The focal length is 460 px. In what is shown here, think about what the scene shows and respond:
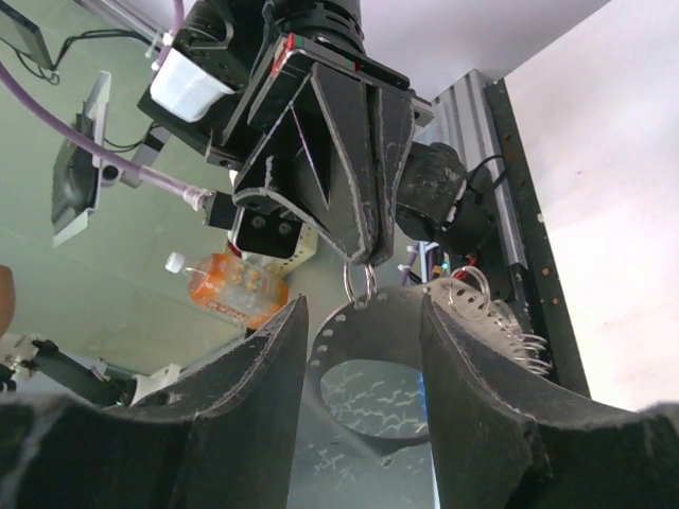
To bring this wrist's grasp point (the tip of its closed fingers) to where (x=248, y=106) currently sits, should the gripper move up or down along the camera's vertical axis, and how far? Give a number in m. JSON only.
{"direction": "up", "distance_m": 0.087}

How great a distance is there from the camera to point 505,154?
1.909ft

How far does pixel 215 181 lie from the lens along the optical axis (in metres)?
1.026

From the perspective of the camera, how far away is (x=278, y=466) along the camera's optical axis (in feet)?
0.310

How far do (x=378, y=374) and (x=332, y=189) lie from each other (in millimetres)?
73

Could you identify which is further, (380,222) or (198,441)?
(380,222)

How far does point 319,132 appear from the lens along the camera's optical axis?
192mm

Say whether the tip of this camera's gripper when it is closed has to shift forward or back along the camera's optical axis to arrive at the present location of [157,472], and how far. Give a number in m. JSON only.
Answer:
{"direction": "back", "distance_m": 0.101}

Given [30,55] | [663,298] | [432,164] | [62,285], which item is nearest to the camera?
[663,298]

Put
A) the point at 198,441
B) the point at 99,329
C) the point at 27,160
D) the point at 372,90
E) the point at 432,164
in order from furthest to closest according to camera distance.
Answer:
the point at 99,329 → the point at 27,160 → the point at 432,164 → the point at 372,90 → the point at 198,441

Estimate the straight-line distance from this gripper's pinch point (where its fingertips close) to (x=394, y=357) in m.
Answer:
0.023

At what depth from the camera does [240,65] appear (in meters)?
0.290

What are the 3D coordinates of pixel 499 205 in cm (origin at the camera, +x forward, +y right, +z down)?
(52.5, 18.8, -5.8)

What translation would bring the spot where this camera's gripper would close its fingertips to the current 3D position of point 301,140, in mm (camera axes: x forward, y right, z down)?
(58, -24, -68)

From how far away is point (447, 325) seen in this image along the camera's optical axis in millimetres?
112

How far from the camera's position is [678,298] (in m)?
0.340

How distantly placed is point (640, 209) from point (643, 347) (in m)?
0.130

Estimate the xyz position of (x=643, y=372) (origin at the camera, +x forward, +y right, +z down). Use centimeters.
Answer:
(33.7, 23.5, 9.2)

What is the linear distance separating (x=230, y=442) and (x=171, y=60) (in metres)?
0.313

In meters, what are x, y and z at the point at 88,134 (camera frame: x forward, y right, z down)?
(0.616, -0.327, -0.158)

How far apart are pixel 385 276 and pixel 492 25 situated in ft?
1.280

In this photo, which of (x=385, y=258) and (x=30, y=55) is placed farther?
(x=30, y=55)

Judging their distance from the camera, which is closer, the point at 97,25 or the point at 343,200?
the point at 343,200

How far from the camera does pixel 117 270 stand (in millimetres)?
1558

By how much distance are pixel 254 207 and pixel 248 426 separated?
18.9 cm

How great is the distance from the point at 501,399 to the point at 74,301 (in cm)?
189.7

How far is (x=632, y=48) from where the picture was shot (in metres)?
0.481
